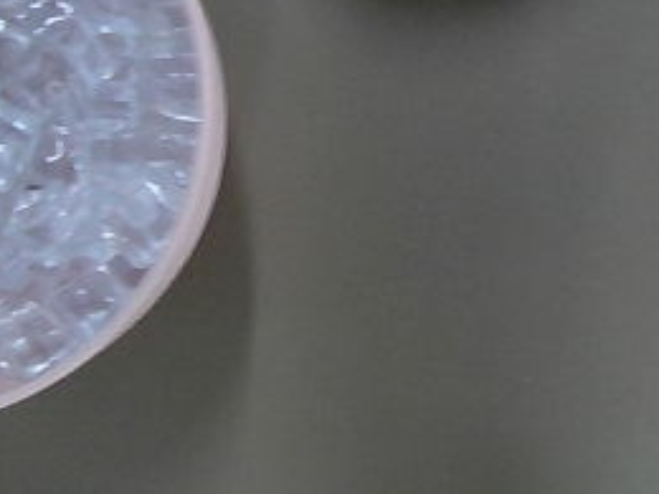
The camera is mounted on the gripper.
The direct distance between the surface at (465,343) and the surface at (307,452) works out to 7.3 centimeters.
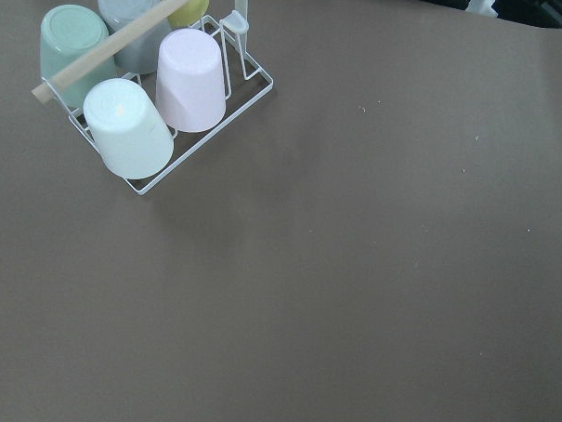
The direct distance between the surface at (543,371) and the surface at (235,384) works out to 38.7 centimeters.
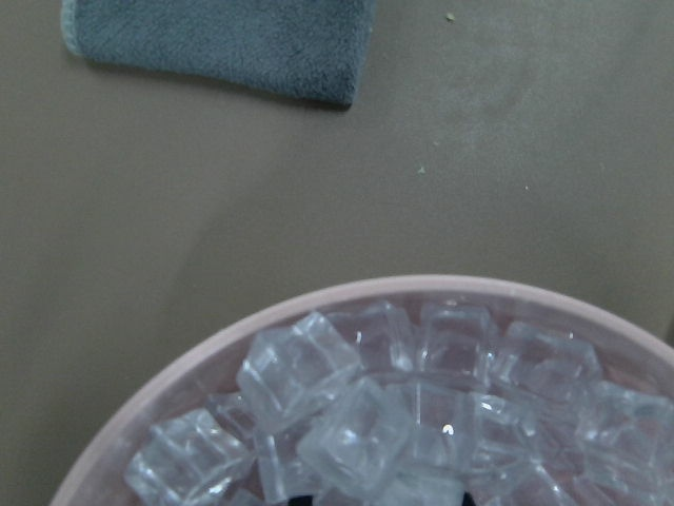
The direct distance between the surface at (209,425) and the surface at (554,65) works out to 20.3 centimeters.
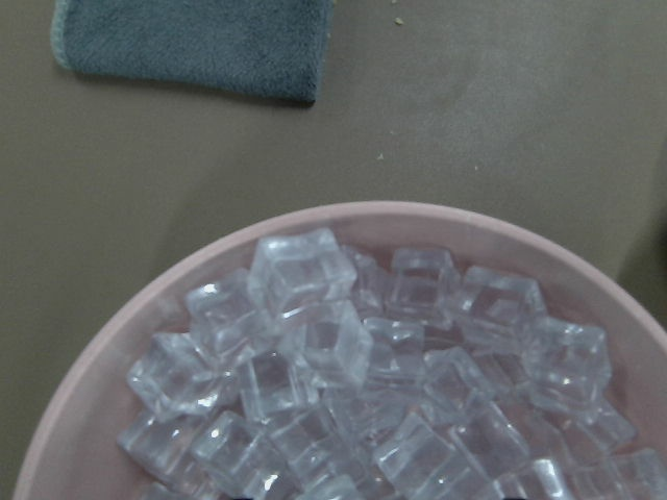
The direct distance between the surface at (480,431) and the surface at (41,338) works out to 19.8 centimeters.
